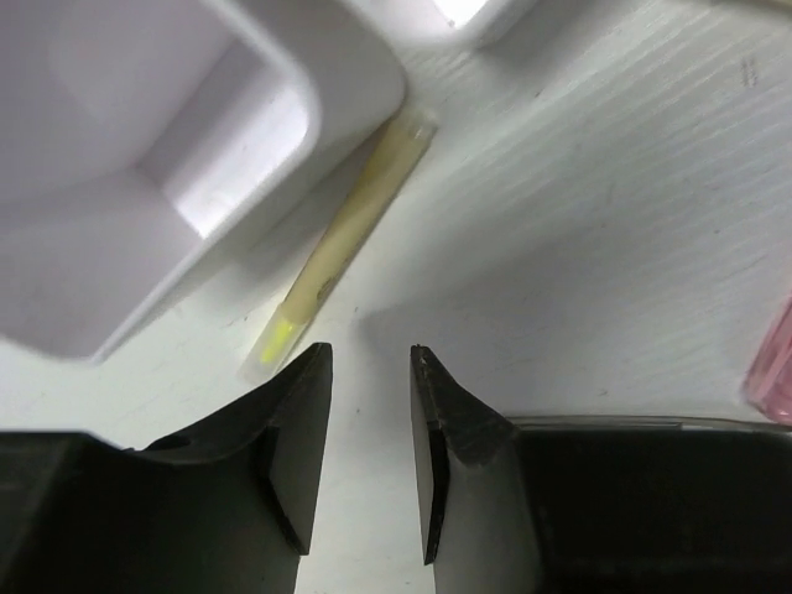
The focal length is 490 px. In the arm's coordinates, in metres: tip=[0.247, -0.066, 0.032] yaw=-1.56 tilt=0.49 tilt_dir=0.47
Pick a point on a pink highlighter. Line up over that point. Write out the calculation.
Pink highlighter: at (769, 380)
Where the gripper would land: (388, 318)
Error right in the picture ≈ 0.117 m
Error up in the picture ≈ -0.003 m
Picture right, in the arm's axes = (cos(yaw), sin(yaw)) = (cos(-1.56), sin(-1.56)) = (0.011, -1.000)
Picture up, in the arm's axes = (-sin(yaw), cos(yaw)) = (1.000, 0.011)
Move = error right · picture right + error up · picture up = 0.117 · (0.011, -1.000) + (-0.003) · (1.000, 0.011) = (-0.002, -0.117) m
New position = tip + move = (0.247, -0.066) + (-0.002, -0.117) = (0.245, -0.183) m
Length of the move = √((-0.002)² + (-0.117)²) = 0.117 m
Already lined up (within 0.02 m)? 0.117 ≥ 0.02, so no
